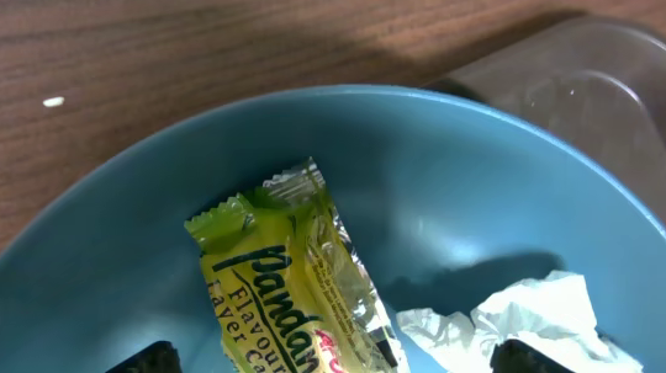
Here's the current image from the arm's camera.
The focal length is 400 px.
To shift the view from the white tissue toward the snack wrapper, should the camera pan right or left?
left

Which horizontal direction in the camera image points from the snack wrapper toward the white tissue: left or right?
right

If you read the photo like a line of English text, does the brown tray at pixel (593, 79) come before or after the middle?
after

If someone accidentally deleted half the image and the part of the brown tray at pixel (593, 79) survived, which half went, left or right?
left

